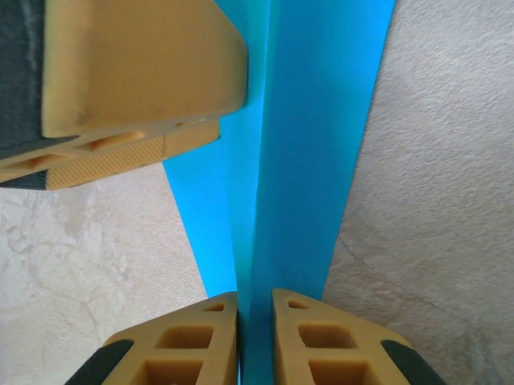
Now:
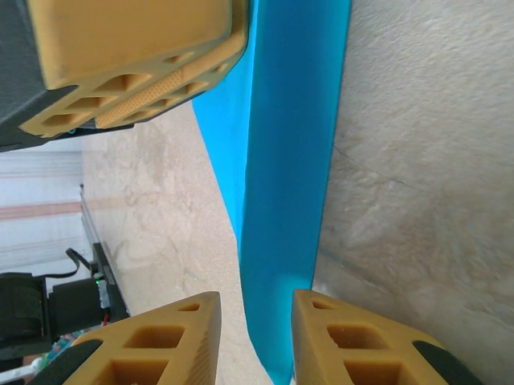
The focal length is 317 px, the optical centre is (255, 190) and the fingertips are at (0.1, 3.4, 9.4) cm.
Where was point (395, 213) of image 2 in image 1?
[422, 333]
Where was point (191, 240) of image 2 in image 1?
[123, 313]
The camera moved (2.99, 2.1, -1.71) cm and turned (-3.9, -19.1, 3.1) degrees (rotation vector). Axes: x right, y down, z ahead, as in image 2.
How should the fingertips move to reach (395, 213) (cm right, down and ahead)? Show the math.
Match in image 1: (422, 333)
Lens distortion: small
With the camera's turn undone = (422, 333) rotated by (3.9, 19.1, -3.1) degrees = (594, 330)
Shift in x = 594 - 395 = 199 px
Pixels from centre = 594 - 255 = 339 px
Depth = (focal length · move right - pixels from centre · move ahead) / shift = (317 · 2.99 - 339 · (-1.71)) / 199 = (947.83 - (-579.69)) / 199 = 1527.52 / 199 = 7.7 cm
Right of the camera = (x - centre x) · depth / focal length = (395 - 255) · 7.7 / 317 = 3.4 cm
Down from the camera = (y - centre y) · depth / focal length = (213 - 190) · 7.7 / 317 = 0.6 cm
Offset = (right, down, depth) - fingertips = (3.4, 0.6, 7.7) - (0.1, 3.4, 9.4) = (3.3, -2.8, -1.7) cm
If I closed now, would that point be between the fingertips? no
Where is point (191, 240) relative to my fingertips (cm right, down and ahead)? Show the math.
Match in image 1: (123, 313)
Lens distortion: small
With the camera's turn undone = (123, 313) rotated by (3.9, 19.1, -3.1) degrees = (243, 284)
Shift in x = 243 - 191 = 52 px
Pixels from centre = 243 - 255 = -12 px
Depth = (focal length · move right - pixels from centre · move ahead) / shift = (317 · 2.99 - (-12) · (-1.71)) / 52 = (947.83 - 20.52) / 52 = 927.31 / 52 = 17.8 cm
Right of the camera = (x - centre x) · depth / focal length = (191 - 255) · 17.8 / 317 = -3.6 cm
Down from the camera = (y - centre y) · depth / focal length = (240 - 190) · 17.8 / 317 = 2.8 cm
Offset = (right, down, depth) - fingertips = (-3.6, 2.8, 17.8) - (0.1, 3.4, 9.4) = (-3.7, -0.6, 8.4) cm
If I closed now, would that point be between the fingertips? no
